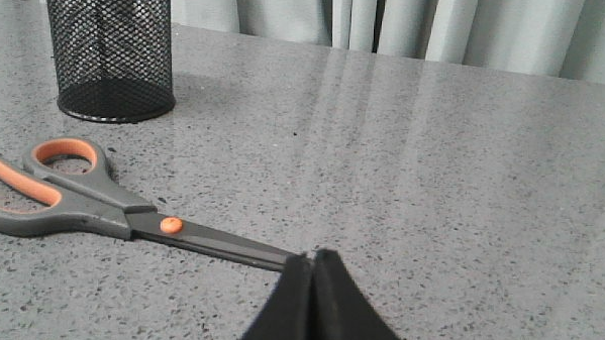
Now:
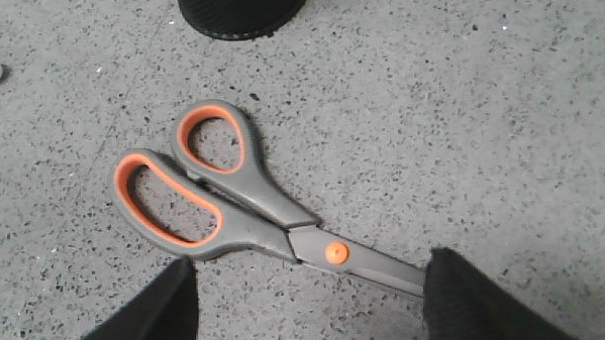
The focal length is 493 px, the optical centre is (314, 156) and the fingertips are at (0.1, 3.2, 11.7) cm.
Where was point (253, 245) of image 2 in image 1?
[87, 217]
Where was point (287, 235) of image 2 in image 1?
[125, 213]
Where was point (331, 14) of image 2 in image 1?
[188, 119]
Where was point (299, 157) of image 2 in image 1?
[146, 182]
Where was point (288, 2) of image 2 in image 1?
[153, 108]
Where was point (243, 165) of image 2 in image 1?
[92, 170]
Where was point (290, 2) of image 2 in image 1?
[155, 108]
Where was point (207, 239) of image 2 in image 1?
[39, 210]
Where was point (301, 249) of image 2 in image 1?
[137, 222]
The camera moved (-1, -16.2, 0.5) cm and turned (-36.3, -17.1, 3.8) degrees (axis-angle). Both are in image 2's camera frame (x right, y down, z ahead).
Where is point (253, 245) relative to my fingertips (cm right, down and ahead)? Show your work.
Same point in image 1: (87, 217)
Lens distortion: small
Corrected for the turn = (87, 217) rotated by (36.3, 17.1, -3.8) degrees = (229, -101)
Parallax in y = -101 - 245 = -346 px
Pixels from centre = -101 - 156 = -257 px
Depth = (focal length × move down - pixels from centre × move ahead) / parallax = (493 × (-16.2) - (-257) × 0.5) / (-346) = (-7986.6 - (-128.5)) / (-346) = -7858.1 / (-346) = 22.7 cm
Right of the camera = (x - centre x) × depth / focal length = (253 - 314) × 22.7 / 493 = -2.8 cm
Down from the camera = (y - centre y) × depth / focal length = (245 - 156) × 22.7 / 493 = 4.1 cm
From the fingertips = (right, down, depth) - fingertips = (-2.8, 4.1, 22.7) - (0.1, 3.2, 11.7) = (-2.9, 0.9, 11.0) cm
Between the fingers? no
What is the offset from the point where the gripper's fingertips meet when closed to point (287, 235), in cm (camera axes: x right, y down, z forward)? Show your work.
Same point in image 1: (125, 213)
Lens distortion: small
Corrected for the turn = (125, 213) rotated by (36.3, 17.1, -3.8) degrees = (265, -111)
Parallax in y = -111 - 235 = -346 px
Pixels from centre = -111 - 156 = -267 px
Depth = (focal length × move down - pixels from centre × move ahead) / parallax = (493 × (-16.2) - (-267) × 0.5) / (-346) = (-7986.6 - (-133.5)) / (-346) = -7853.1 / (-346) = 22.7 cm
Right of the camera = (x - centre x) × depth / focal length = (287 - 314) × 22.7 / 493 = -1.2 cm
Down from the camera = (y - centre y) × depth / focal length = (235 - 156) × 22.7 / 493 = 3.6 cm
From the fingertips = (right, down, depth) - fingertips = (-1.2, 3.6, 22.7) - (0.1, 3.2, 11.7) = (-1.3, 0.4, 11.0) cm
Between the fingers? no
